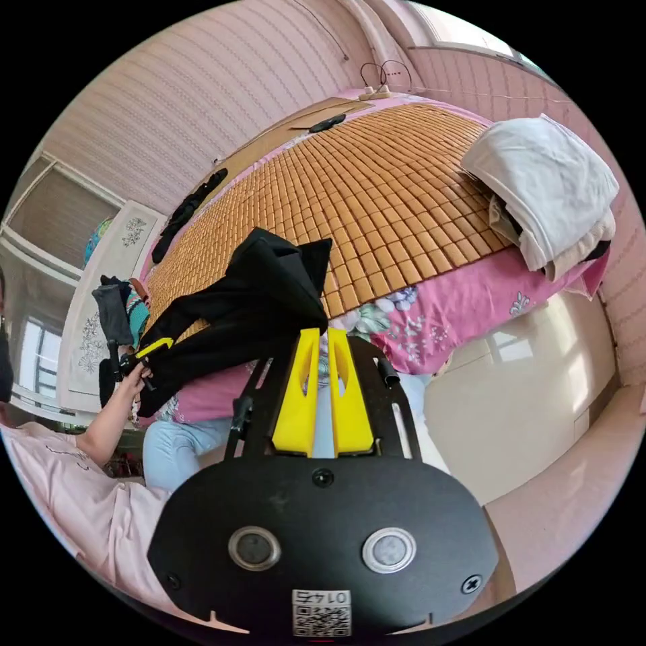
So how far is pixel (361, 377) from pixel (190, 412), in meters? Roughly 0.480m
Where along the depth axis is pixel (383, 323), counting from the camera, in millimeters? Roughly 225mm
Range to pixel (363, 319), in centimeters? Roughly 23.5cm
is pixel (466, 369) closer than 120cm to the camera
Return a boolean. True
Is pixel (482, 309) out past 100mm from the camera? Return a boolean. True
